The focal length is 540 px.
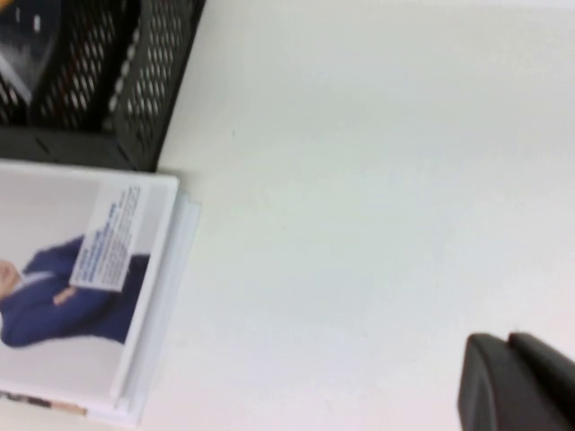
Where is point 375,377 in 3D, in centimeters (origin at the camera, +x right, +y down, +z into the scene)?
(7.5, 12.6, 45.9)

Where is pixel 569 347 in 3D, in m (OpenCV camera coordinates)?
(0.232, 0.098, 0.451)

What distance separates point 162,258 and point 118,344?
0.084 m

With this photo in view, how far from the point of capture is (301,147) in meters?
0.555

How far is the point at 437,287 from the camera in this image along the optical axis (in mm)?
482

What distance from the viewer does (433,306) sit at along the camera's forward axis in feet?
1.563

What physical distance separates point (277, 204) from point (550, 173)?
0.257 m

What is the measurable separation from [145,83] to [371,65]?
0.235 meters

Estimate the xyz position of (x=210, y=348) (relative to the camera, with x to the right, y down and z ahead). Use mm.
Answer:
(-67, 108, 485)

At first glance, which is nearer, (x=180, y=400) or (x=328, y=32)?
(x=180, y=400)

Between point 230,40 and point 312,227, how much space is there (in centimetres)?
24.9

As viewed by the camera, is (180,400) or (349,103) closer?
(180,400)

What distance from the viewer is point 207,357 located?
1.581 feet

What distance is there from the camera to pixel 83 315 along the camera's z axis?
1.568 ft

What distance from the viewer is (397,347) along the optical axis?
1.529 ft

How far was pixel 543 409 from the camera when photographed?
0.276 feet

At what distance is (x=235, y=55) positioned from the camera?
0.610 meters

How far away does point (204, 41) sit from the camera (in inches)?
24.50

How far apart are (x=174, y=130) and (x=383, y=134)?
0.716ft

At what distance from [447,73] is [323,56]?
0.433 feet

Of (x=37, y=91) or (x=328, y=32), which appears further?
(x=328, y=32)
